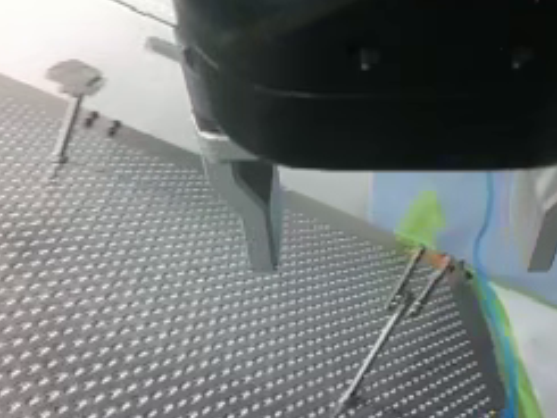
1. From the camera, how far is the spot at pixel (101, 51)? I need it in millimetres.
About 1340 mm
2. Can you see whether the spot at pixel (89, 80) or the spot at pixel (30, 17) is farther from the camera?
The spot at pixel (30, 17)
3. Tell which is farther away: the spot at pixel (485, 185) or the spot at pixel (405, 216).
The spot at pixel (485, 185)
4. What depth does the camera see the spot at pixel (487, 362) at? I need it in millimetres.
About 785 mm
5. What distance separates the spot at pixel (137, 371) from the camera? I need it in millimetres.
About 558 mm
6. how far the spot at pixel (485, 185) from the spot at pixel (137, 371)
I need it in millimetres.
About 871 mm
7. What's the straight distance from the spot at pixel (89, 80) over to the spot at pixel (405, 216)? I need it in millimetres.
About 487 mm
